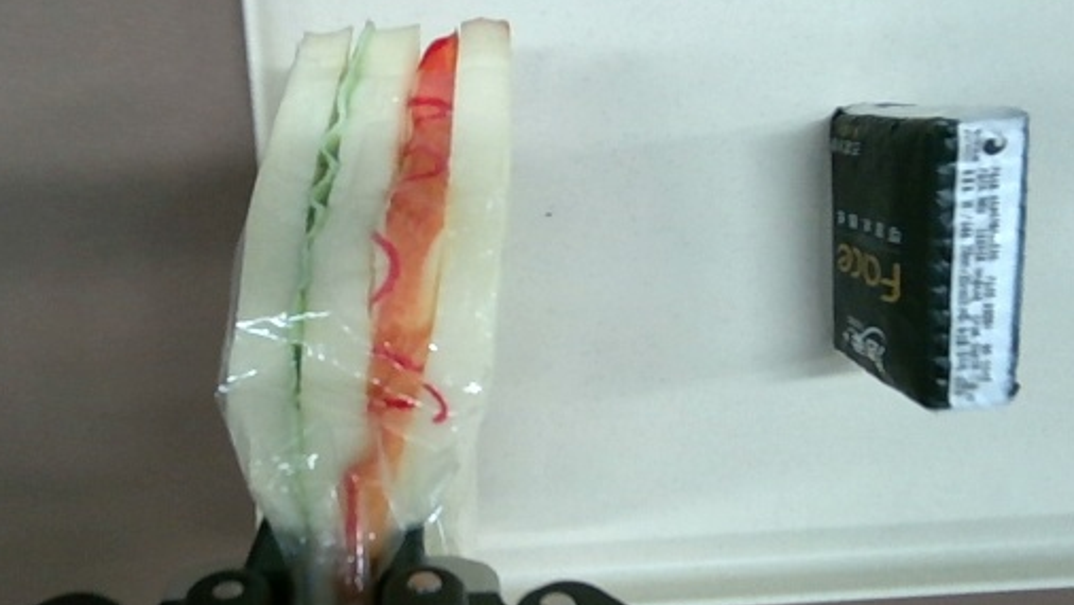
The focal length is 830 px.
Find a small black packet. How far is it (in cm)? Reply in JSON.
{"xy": [928, 179], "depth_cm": 19.4}
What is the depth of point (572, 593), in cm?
11.1
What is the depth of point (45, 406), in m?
0.26
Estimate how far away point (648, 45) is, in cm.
23.7
